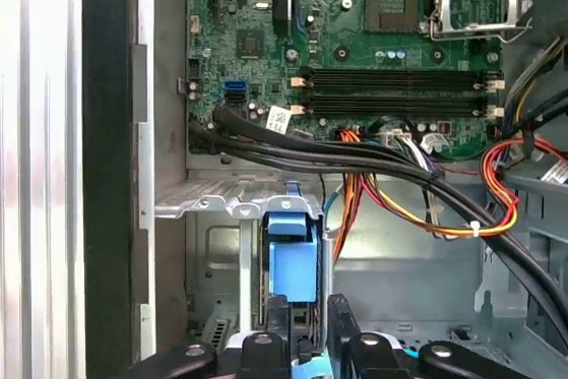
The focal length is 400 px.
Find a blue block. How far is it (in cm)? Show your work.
Location: (294, 260)
Opposite edges: (293, 243), (293, 302)
Span in the image = 302 - 243 = 59 px
Physical span ≈ 2.7 cm
Depth = focal length · physical span / span in the image = 400 · 2.7 / 59 = 18.3 cm
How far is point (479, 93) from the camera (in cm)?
31.2
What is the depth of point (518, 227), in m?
0.285
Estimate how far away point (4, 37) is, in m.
0.329
